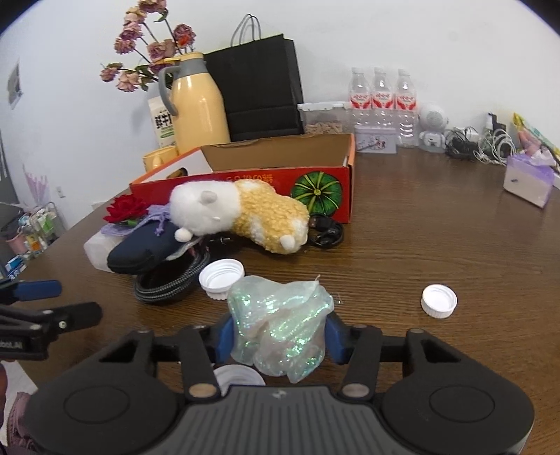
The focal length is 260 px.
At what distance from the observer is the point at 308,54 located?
1.881 feet

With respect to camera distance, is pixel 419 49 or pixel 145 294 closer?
pixel 145 294

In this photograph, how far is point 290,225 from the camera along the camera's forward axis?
0.746 feet

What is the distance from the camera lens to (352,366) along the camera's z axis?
0.221ft

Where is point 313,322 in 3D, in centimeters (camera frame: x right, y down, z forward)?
(1.5, 3.3, 11.8)

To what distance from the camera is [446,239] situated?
24.9 centimetres

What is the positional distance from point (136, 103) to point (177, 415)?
1.112 m

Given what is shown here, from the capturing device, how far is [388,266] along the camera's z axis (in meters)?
0.229

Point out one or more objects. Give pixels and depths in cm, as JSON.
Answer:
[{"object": "round wood-grain table", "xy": [437, 230], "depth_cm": 26.6}, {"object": "fuzzy white-and-yellow plush toy", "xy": [242, 213], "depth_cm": 24.2}, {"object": "upturned white ribbed cap", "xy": [221, 276], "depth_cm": 22.3}, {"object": "open red cardboard box", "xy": [279, 180], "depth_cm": 28.6}, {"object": "dark blue zip pouch", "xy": [139, 252], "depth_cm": 20.4}]

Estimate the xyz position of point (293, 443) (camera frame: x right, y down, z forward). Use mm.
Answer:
(2, 37, 40)

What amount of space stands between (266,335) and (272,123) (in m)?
0.631

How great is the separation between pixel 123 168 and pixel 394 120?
110.0 centimetres

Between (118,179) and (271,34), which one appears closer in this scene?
(271,34)

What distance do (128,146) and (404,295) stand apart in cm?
115.0

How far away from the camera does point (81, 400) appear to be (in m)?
0.041

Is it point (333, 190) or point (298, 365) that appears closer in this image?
point (298, 365)

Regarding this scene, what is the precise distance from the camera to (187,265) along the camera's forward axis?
255 millimetres

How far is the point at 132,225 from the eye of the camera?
0.266 m
